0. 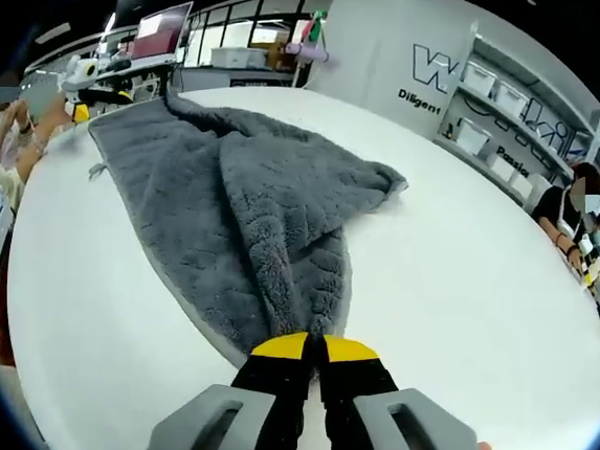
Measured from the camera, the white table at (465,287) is 18 centimetres away.
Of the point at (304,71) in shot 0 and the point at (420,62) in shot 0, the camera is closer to the point at (420,62) in shot 0.
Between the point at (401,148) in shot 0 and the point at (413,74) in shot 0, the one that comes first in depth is the point at (401,148) in shot 0.
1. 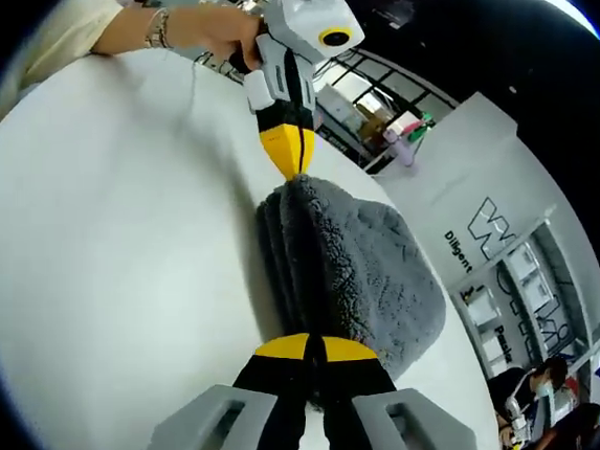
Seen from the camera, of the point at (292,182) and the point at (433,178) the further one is the point at (433,178).
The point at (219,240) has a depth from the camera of 15 centimetres.
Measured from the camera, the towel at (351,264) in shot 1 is 13 centimetres away.
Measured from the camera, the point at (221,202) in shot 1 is 18 centimetres away.
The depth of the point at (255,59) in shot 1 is 14 centimetres.
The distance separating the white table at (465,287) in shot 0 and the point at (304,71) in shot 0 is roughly 288 centimetres.
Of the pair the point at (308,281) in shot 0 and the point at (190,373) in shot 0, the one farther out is the point at (308,281) in shot 0.
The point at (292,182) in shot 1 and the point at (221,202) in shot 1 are 6 centimetres apart.
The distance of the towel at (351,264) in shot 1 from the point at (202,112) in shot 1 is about 27 centimetres.
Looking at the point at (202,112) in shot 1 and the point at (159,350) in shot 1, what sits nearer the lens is the point at (159,350) in shot 1.
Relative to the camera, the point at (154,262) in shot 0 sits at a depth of 13 centimetres.
